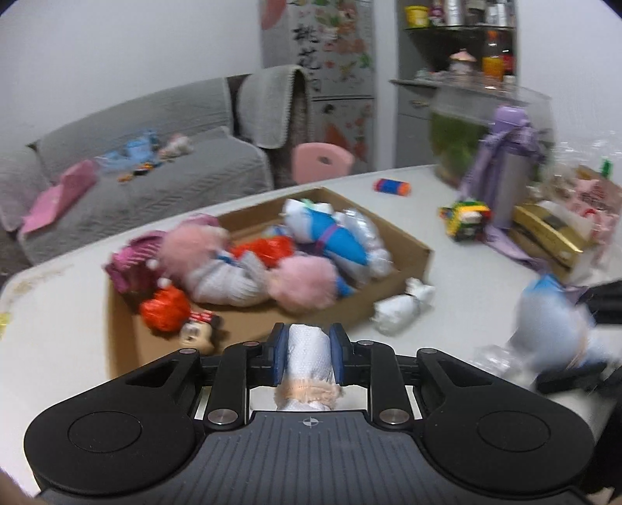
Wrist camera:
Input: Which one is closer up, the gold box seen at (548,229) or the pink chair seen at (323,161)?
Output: gold box
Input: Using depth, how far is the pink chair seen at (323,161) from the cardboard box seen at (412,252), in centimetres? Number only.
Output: 68.6
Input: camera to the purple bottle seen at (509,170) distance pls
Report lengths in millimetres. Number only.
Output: 340
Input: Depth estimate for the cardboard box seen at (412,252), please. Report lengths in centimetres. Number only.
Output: 31.4
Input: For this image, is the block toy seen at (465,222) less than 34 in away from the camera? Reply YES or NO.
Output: YES
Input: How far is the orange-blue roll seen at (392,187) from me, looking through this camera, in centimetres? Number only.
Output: 54.6
